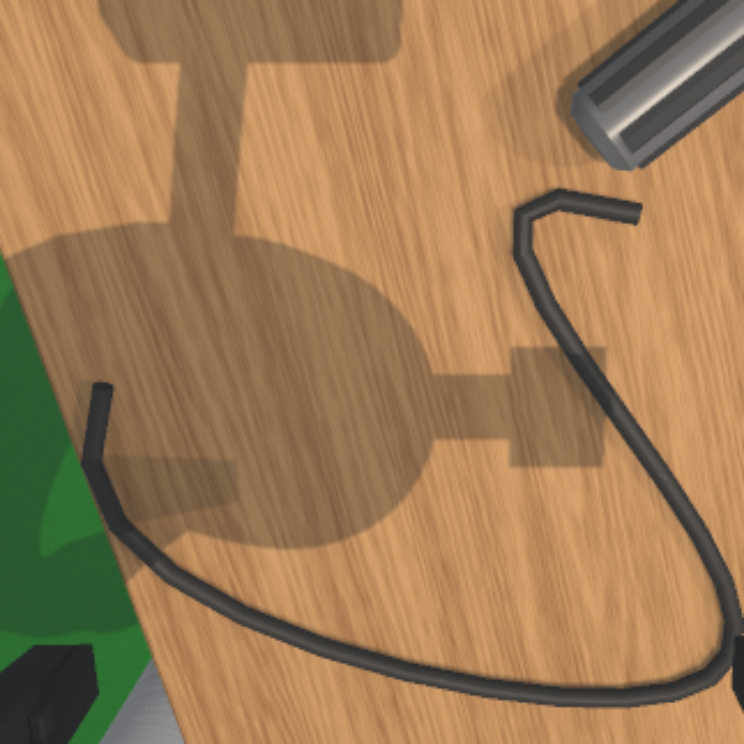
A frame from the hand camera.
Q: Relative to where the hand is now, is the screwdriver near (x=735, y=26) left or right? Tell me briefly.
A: Pretty sure it's right.
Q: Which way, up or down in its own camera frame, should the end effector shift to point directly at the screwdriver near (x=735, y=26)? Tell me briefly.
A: Camera frame says up.
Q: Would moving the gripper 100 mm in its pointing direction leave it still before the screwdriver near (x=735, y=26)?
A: nope
